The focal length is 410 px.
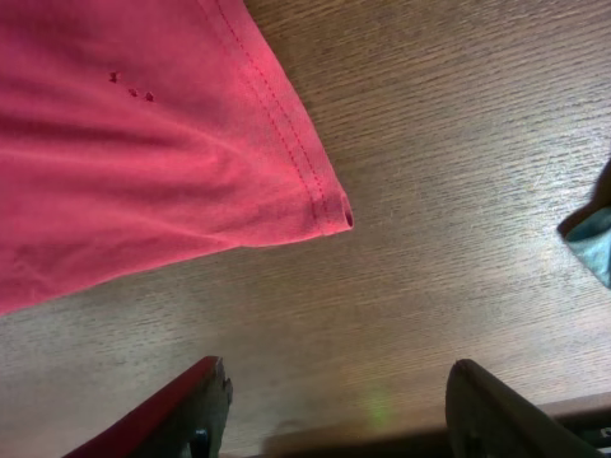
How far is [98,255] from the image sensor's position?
0.708 feet

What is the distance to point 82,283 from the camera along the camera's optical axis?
0.227m

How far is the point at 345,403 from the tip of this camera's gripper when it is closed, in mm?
189

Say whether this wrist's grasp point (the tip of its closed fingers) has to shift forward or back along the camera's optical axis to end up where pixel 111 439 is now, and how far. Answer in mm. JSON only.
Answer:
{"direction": "back", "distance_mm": 34}

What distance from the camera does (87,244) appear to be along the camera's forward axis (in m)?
0.214

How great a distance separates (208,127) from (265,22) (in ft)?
0.155

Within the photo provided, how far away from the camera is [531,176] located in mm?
177

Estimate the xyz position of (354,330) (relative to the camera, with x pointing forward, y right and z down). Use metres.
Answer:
(0.233, 0.028, 0.057)

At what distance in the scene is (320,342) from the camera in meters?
0.239

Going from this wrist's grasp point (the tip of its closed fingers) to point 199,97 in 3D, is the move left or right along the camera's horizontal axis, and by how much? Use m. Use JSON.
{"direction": "left", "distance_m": 0.049}

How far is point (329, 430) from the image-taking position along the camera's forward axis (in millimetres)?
280

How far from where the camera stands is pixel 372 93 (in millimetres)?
167

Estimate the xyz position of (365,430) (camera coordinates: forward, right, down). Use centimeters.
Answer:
(27.8, 4.2, 13.7)

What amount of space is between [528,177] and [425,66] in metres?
0.069

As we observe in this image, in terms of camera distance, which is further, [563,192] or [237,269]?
[237,269]

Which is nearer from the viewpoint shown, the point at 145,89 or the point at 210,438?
the point at 210,438

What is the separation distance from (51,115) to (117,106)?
31mm

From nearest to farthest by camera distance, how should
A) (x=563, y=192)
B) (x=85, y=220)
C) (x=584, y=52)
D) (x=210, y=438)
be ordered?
(x=210, y=438), (x=584, y=52), (x=563, y=192), (x=85, y=220)

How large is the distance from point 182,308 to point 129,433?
0.179 metres

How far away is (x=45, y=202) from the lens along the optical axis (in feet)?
0.665

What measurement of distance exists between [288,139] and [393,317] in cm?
11.5

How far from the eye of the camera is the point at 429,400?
257 mm

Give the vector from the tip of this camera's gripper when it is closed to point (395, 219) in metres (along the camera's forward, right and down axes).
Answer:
(0.100, 0.036, -0.039)

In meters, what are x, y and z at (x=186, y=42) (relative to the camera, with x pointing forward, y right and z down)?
(0.160, -0.045, -0.071)

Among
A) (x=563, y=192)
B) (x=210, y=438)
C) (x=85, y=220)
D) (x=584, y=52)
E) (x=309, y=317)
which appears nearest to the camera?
(x=210, y=438)

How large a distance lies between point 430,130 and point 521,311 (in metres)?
0.116

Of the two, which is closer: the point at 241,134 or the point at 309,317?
the point at 241,134
